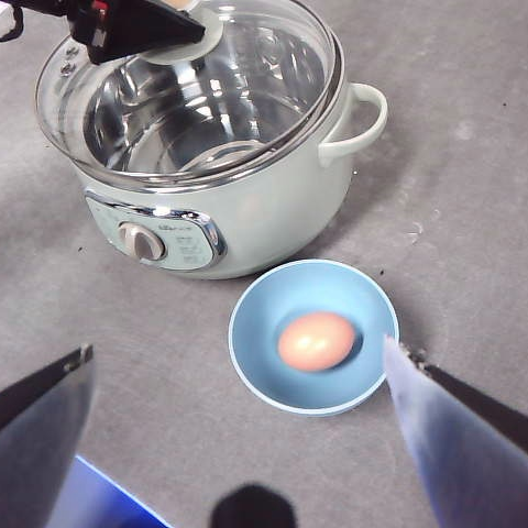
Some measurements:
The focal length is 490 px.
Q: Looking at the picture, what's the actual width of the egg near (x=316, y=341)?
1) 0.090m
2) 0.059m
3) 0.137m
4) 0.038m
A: 2) 0.059m
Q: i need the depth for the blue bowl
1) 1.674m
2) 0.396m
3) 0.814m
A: 2) 0.396m
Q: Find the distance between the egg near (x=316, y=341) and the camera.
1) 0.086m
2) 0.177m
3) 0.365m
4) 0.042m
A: 3) 0.365m
